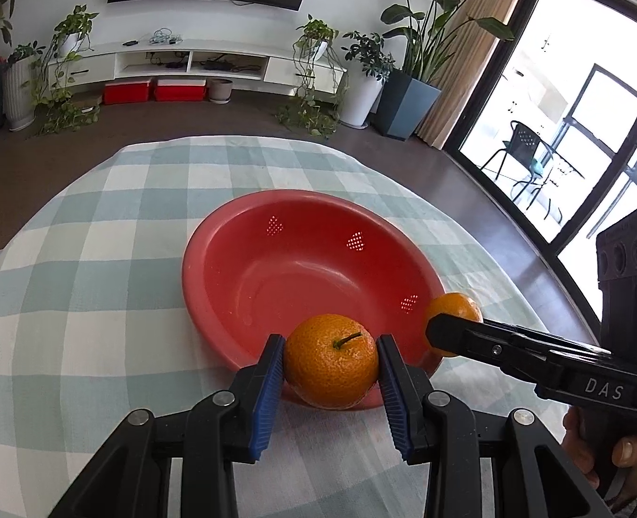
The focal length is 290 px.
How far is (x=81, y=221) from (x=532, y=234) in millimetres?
2501

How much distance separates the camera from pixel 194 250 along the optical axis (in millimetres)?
181

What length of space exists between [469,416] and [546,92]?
3.21 metres

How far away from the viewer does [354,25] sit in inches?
63.72

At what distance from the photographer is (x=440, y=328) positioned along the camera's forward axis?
13.5 centimetres

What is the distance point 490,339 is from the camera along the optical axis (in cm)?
11.5

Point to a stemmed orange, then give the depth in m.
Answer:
[331, 367], 0.099 m

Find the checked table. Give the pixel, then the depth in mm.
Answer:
(80, 297), 177 mm

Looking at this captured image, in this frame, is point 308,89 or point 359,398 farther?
point 308,89

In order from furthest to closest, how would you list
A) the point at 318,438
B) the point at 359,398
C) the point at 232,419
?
1. the point at 318,438
2. the point at 359,398
3. the point at 232,419

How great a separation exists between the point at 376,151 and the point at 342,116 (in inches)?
16.13

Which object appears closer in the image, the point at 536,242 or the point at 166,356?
the point at 166,356

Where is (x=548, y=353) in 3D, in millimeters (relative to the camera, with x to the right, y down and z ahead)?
(93, 37, 87)

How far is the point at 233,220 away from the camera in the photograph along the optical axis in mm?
220

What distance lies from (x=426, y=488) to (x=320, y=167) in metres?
0.42

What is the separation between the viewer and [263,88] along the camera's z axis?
1.83 meters

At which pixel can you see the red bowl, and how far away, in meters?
(245,269), 0.243 meters

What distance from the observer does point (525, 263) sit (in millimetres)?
1584

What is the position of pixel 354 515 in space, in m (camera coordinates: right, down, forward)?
(0.022, 0.168, 0.137)

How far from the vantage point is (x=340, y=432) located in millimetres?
180
